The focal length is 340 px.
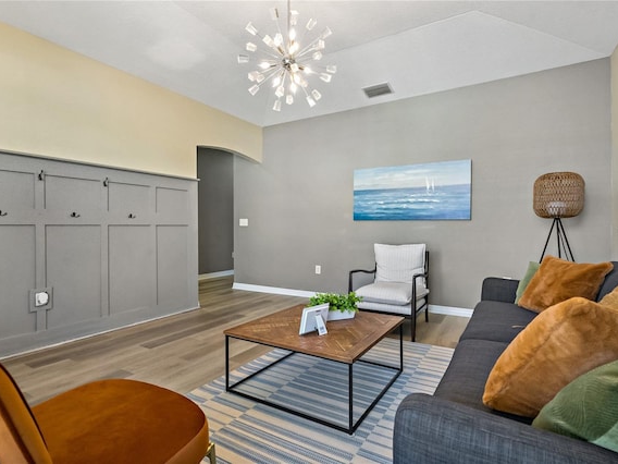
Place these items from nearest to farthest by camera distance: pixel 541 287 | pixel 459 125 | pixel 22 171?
pixel 541 287 → pixel 22 171 → pixel 459 125

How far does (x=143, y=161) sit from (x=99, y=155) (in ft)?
1.57

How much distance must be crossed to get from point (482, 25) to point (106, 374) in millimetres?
4553

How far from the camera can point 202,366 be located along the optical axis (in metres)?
2.65

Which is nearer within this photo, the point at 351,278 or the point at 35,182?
the point at 35,182

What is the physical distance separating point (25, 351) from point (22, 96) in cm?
222

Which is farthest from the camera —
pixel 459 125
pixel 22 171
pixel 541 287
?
pixel 459 125

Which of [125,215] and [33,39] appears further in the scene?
[125,215]

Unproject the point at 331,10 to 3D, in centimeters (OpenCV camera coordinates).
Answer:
(21, -214, 326)

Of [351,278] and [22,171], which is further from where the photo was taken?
[351,278]

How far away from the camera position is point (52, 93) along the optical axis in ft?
10.3

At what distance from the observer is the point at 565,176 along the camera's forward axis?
128 inches

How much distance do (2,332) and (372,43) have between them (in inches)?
178

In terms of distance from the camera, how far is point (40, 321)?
303cm

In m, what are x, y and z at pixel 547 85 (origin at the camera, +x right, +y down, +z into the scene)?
(2.59, -1.59, 3.66)

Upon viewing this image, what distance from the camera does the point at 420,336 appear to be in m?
3.38

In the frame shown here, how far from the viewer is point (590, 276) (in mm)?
2141

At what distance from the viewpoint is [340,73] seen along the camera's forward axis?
430 centimetres

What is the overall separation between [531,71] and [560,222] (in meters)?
1.69

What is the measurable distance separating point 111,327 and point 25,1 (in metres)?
3.02

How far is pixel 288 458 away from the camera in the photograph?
161 cm

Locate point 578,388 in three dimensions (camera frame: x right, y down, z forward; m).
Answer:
(0.61, 0.36, 0.77)

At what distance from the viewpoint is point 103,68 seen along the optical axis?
11.5ft
